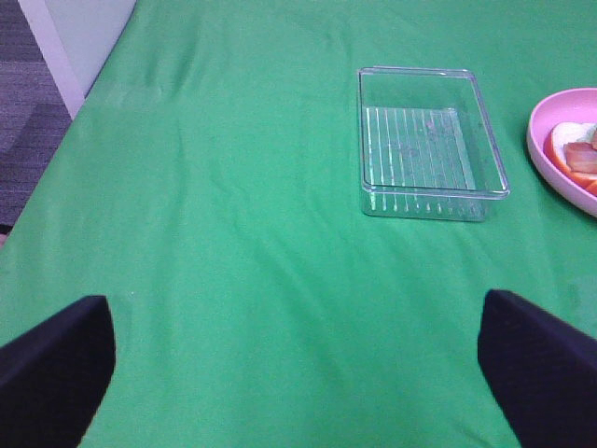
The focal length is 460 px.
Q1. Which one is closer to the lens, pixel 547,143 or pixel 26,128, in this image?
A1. Pixel 547,143.

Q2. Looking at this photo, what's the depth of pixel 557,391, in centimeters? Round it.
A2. 9cm.

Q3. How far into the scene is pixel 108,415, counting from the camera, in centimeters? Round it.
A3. 34cm.

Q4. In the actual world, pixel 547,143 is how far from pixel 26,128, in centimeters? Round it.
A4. 167cm.

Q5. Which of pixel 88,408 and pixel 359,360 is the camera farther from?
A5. Pixel 359,360.

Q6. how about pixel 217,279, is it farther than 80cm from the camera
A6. No.

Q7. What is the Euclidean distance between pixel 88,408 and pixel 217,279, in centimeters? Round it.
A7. 30cm.

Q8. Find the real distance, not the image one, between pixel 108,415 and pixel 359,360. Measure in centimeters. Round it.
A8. 19cm.

